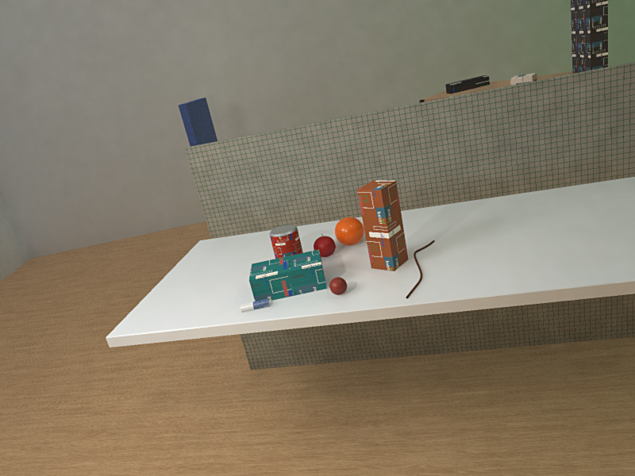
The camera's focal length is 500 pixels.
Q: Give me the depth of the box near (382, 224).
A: 1.1 m.
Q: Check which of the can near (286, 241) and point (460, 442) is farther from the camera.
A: Point (460, 442).
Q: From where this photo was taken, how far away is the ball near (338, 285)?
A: 1.1 m.
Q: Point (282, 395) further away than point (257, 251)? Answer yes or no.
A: Yes.
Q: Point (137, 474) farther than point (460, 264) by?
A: 0.5 m.
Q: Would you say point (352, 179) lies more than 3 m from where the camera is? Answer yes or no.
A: No.
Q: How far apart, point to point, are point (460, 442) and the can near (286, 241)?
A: 0.8 m.
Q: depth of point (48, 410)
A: 2.1 m.
